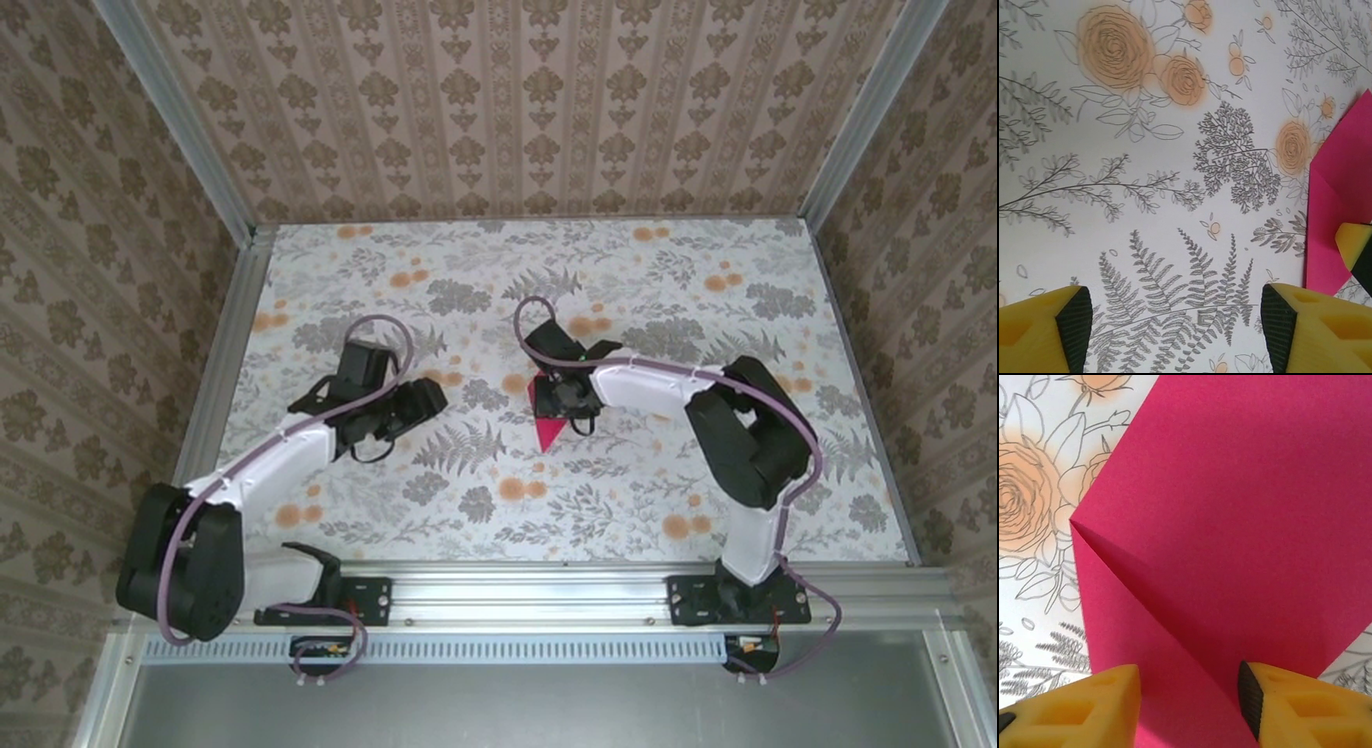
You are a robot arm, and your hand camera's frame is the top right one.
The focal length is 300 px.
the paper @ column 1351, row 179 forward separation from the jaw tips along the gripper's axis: 0.178 m
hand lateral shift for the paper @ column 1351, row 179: right: 0.161 m
